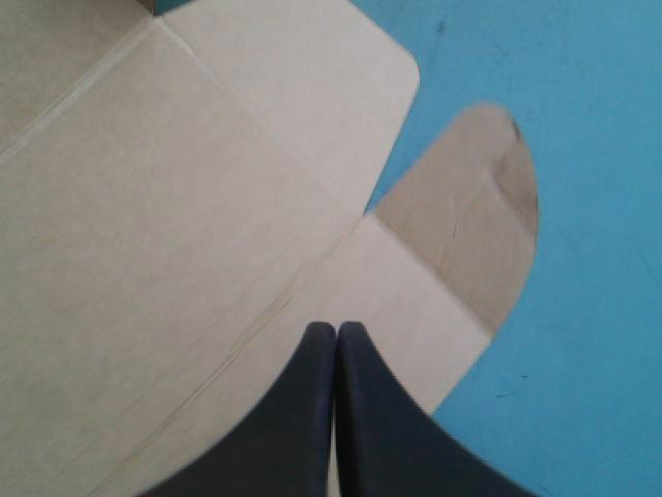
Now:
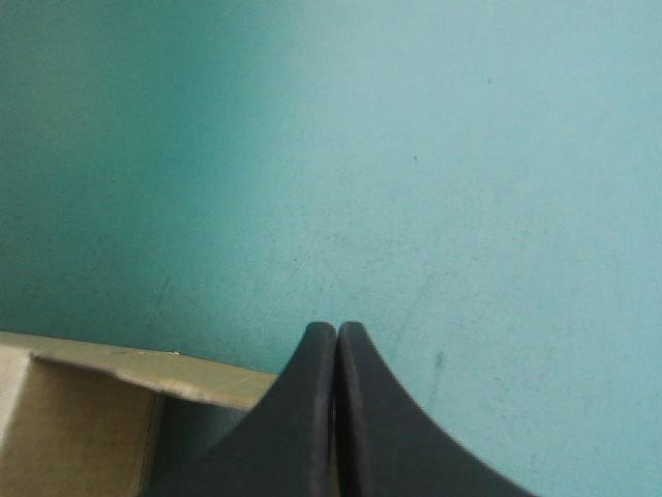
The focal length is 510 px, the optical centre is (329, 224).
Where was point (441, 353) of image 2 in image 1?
[442, 24]
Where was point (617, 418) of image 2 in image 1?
[614, 86]
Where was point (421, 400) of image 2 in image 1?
[421, 61]
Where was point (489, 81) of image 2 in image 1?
out of view
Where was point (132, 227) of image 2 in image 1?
out of view
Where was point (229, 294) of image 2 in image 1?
out of view
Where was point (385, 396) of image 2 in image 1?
on the gripper
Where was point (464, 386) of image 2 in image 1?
[465, 52]
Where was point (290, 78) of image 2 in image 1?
out of view
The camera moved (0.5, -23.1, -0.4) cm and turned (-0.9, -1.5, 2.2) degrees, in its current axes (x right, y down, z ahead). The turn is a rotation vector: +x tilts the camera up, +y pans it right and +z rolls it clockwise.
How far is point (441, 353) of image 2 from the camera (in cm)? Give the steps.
Same point in image 1: (442, 24)
Lens distortion: small
With the camera's turn undone = (442, 24) rotated by (0.9, 1.5, -2.2) degrees = (449, 9)
Disparity in y = 9 - 353 = -344 px
Pixels from centre = 9 - 224 = -215 px
Depth = (focal length * move down - pixels from centre * move ahead) / disparity = (510 * (-23.1) - (-215) * (-0.4)) / (-344) = (-11781 - 86) / (-344) = -11867 / (-344) = 34.5 cm
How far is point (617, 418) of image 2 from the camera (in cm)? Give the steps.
Same point in image 1: (614, 86)
Lens distortion: small
With the camera's turn undone = (614, 86) rotated by (0.9, 1.5, -2.2) degrees = (627, 64)
Disparity in y = 64 - 418 = -354 px
Pixels from centre = 64 - 224 = -160 px
Depth = (focal length * move down - pixels from centre * move ahead) / disparity = (510 * (-23.1) - (-160) * (-0.4)) / (-354) = (-11781 - 64) / (-354) = -11845 / (-354) = 33.5 cm
